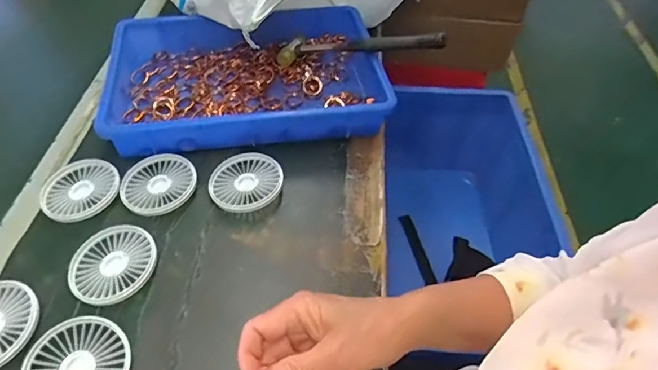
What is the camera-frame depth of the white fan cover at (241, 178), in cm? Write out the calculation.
Edge pixels: (208, 182), (283, 182)
True size across the view ≈ 9.1 cm
Size in pixels = 283 - 208 = 75 px
Focal length ≈ 450 px
Depth = focal length · true size / size in pixels = 450 · 9.1 / 75 = 54.6 cm
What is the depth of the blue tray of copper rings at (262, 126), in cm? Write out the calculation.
Edge pixels: (97, 113), (396, 96)
True size across the view ≈ 43.2 cm
Size in pixels = √((396 - 97)² + (113 - 96)²) = 299 px
Depth = focal length · true size / size in pixels = 450 · 43.2 / 299 = 65.0 cm
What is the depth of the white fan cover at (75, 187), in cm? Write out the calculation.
Edge pixels: (41, 190), (118, 190)
True size across the view ≈ 9.2 cm
Size in pixels = 118 - 41 = 77 px
Depth = focal length · true size / size in pixels = 450 · 9.2 / 77 = 53.8 cm
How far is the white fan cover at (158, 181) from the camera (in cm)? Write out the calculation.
Edge pixels: (120, 185), (196, 185)
True size across the view ≈ 9.1 cm
Size in pixels = 196 - 120 = 76 px
Depth = focal length · true size / size in pixels = 450 · 9.1 / 76 = 53.9 cm
